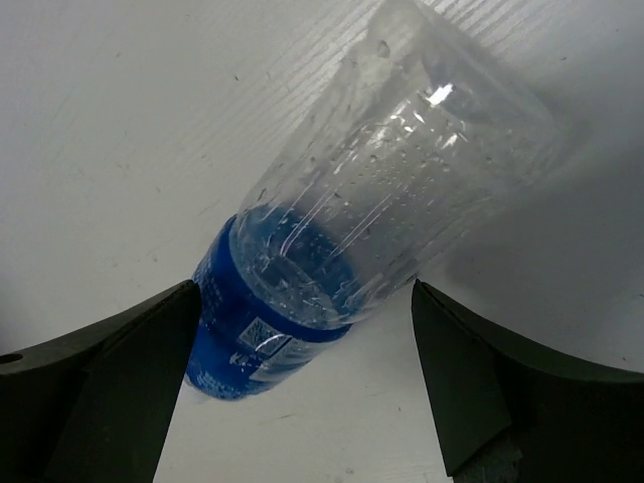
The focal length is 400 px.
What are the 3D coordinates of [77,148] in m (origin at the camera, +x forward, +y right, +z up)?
(0.231, -0.144, 0.059)

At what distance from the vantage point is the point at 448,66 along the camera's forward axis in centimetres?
13.4

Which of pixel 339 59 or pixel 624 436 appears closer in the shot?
pixel 624 436

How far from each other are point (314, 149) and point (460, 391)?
109mm

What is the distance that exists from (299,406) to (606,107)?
8.30 inches

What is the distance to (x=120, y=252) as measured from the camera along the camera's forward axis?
0.252 m

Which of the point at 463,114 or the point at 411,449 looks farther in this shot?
the point at 411,449

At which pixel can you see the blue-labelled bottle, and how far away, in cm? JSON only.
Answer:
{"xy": [332, 243], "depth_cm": 15.5}

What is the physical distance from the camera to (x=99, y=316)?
11.56 inches

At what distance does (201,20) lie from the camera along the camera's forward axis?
0.167 meters

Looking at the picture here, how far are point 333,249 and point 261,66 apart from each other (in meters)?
0.083

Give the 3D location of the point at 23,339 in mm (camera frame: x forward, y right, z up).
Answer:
(362, -278, -86)

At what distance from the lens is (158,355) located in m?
0.113

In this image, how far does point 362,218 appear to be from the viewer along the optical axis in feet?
0.515

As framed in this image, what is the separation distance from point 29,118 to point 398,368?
0.857 feet

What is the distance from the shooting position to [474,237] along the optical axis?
0.155 metres

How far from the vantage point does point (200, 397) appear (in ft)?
0.923

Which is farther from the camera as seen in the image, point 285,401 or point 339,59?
point 285,401
